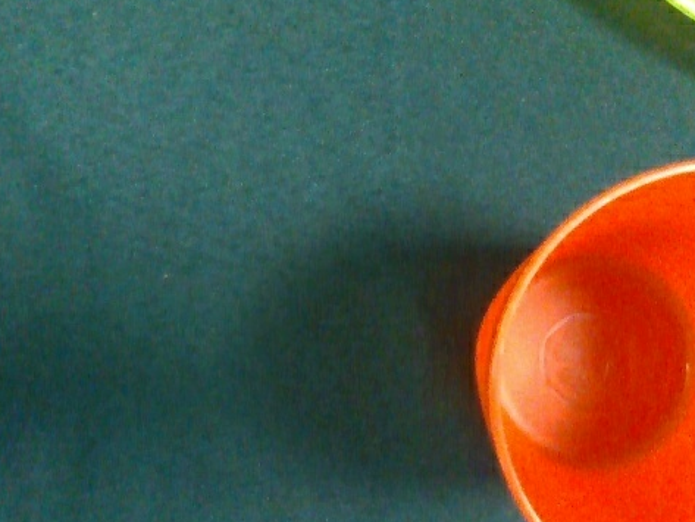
What distance separates the spot at column 68, row 406 from the spot at column 541, row 460 in inches? -> 4.7 inches
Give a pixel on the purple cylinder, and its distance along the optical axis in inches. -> This image doesn't seem to have a purple cylinder in it.
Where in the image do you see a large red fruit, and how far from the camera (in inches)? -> This image doesn't seem to have a large red fruit in it.
Can you estimate how far the spot at column 299, row 131 is from the cup at column 656, row 399 in inches? -> 4.5 inches
Estimate how far from the lens the spot at column 506, row 77 is. Measure in inches. -> 9.2 inches
